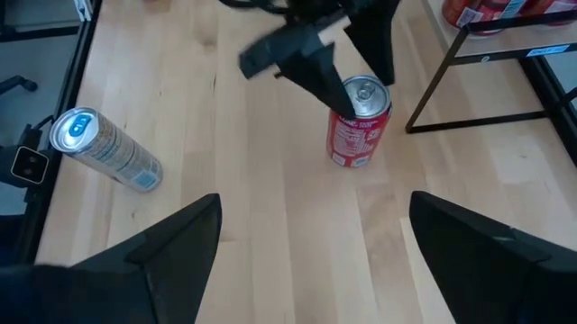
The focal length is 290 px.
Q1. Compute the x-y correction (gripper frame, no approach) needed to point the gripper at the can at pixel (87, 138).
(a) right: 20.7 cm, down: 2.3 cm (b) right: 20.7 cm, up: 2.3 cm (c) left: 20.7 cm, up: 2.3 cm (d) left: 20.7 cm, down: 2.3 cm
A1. d

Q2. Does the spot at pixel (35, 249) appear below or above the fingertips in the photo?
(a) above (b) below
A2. b

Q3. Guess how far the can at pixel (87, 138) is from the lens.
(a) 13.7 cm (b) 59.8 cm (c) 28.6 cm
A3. c

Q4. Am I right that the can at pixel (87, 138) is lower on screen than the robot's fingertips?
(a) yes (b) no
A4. b

